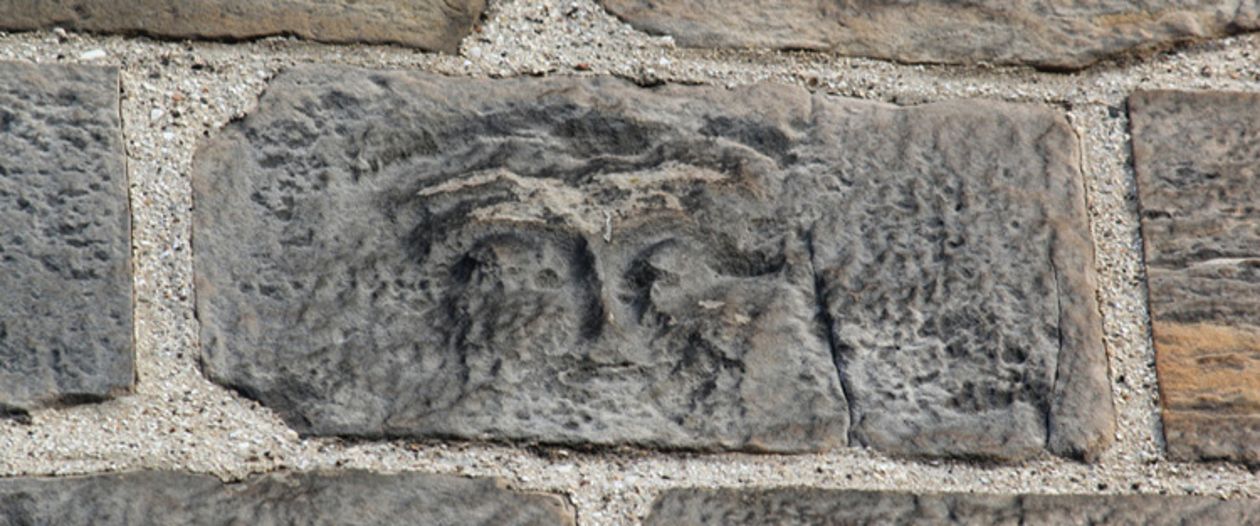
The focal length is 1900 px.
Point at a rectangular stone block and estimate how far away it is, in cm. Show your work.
Location: (651, 268)
Endpoints: (194, 241), (1087, 294)
Apparent size = sqrt((1087 - 194)^2 + (294 - 241)^2) = 895 px
Actual size: about 45.0 cm
Depth = focal length * actual size / apparent size = 1900 * 45.0 / 895 = 95.5 cm
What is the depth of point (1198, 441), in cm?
96.7
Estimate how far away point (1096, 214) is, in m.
0.994
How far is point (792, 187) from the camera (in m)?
0.971
